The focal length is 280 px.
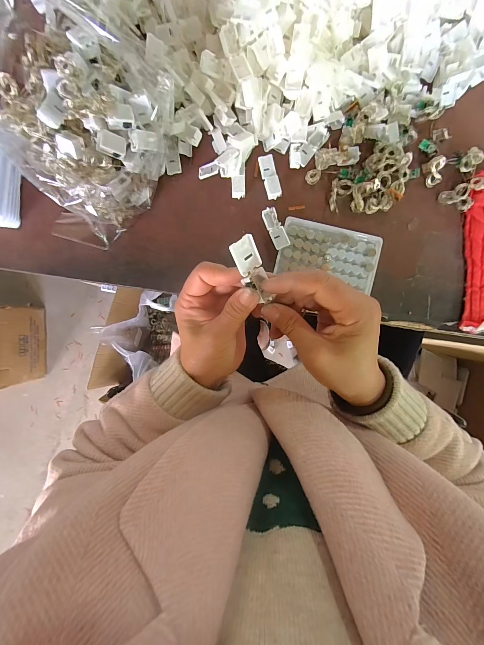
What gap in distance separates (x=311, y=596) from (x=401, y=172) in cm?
43.8

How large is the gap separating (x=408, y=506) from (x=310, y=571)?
0.291 feet

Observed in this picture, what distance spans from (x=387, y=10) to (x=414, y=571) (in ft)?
1.760

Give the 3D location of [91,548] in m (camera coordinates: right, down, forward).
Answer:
(-0.098, 0.147, 0.182)

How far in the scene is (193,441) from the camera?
24.4 cm

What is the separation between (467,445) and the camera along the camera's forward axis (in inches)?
11.16

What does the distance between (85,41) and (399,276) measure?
432 millimetres

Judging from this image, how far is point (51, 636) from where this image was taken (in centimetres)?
15.1

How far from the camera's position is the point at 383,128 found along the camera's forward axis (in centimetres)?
36.5

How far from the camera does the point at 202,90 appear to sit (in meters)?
0.344

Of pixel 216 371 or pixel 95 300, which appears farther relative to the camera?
pixel 95 300

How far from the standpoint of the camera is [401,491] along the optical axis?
0.211 metres

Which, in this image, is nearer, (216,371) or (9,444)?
(216,371)

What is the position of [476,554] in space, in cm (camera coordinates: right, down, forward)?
(14.0, 13.9, 16.9)

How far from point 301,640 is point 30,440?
133.5cm

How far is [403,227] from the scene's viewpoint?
0.379 metres

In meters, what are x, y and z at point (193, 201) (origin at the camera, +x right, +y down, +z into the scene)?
(-0.066, -0.164, 0.381)

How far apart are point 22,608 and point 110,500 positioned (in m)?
0.063

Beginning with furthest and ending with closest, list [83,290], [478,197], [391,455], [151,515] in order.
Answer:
1. [83,290]
2. [478,197]
3. [391,455]
4. [151,515]

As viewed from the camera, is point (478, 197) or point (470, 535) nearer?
point (470, 535)

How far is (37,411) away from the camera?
3.634 feet

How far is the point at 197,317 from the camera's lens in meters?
0.253

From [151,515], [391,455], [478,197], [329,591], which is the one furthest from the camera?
[478,197]
